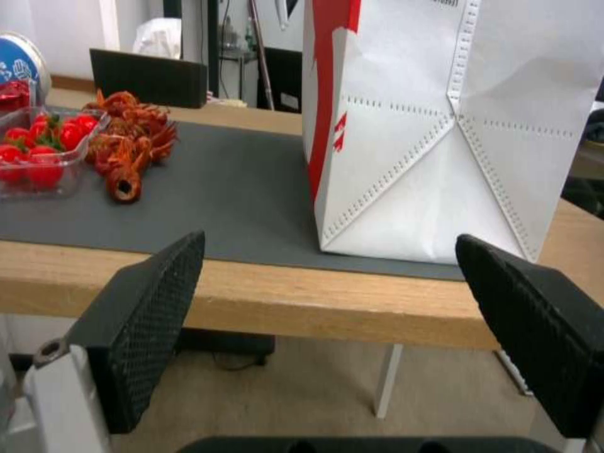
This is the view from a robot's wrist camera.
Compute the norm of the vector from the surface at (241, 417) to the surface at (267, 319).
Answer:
~949 millimetres.
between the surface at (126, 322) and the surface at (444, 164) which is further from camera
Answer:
The surface at (444, 164).
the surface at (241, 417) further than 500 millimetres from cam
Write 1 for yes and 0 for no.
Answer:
1
